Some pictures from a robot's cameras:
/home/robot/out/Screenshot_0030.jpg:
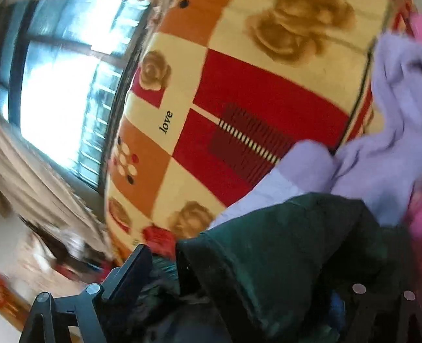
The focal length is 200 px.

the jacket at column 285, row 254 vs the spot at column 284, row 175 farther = The spot at column 284, row 175
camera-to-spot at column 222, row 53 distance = 12.9 inches
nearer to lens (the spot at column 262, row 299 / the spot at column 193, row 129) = The spot at column 262, row 299
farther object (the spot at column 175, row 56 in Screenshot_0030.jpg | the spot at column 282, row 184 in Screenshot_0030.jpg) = The spot at column 175, row 56 in Screenshot_0030.jpg
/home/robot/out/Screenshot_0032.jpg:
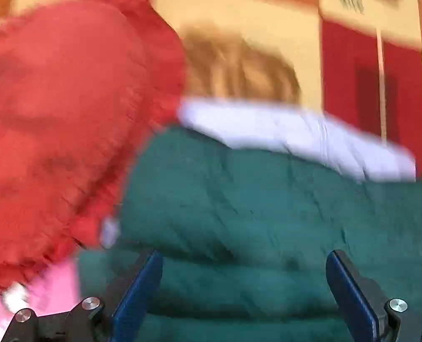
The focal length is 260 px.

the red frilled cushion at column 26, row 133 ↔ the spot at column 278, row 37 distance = 13.5 inches
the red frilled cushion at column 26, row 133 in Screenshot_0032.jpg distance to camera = 7.7 inches
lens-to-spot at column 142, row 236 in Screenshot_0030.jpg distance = 26.3 inches
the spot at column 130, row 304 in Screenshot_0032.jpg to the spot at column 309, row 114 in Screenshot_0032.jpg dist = 13.0 inches
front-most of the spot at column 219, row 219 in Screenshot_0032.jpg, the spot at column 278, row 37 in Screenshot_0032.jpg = The spot at column 219, row 219 in Screenshot_0032.jpg
